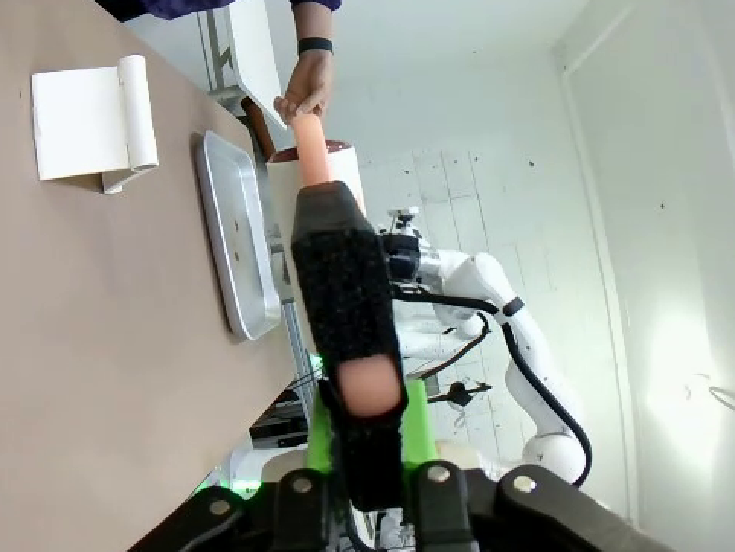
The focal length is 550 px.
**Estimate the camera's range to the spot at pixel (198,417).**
Maybe 0.68 m.

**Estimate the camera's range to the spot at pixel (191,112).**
Maybe 0.87 m.

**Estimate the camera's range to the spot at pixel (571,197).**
Maybe 3.98 m.

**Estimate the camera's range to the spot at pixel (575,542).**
Maybe 0.09 m.

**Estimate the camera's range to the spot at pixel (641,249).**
Maybe 3.33 m.

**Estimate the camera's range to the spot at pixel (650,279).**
Maybe 3.27 m.

